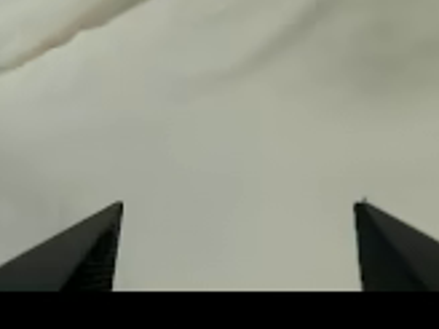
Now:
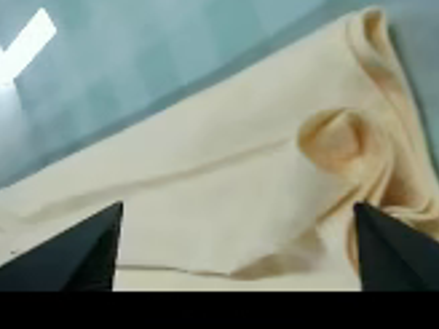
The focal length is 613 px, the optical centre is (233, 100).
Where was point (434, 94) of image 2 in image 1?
out of view
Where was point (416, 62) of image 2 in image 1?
out of view
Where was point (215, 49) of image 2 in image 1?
out of view
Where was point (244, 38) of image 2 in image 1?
out of view
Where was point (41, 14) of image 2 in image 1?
out of view
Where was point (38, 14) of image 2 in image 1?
out of view
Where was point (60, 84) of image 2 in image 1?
out of view
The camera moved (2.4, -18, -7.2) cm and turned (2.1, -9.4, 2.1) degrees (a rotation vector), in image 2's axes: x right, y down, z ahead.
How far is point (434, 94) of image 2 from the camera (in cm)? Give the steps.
Same point in image 1: out of view, so can't triangulate
Depth by eye ≈ 22.4 cm
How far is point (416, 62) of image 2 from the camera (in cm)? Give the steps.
Same point in image 1: out of view, so can't triangulate
Depth by eye ≈ 22.7 cm
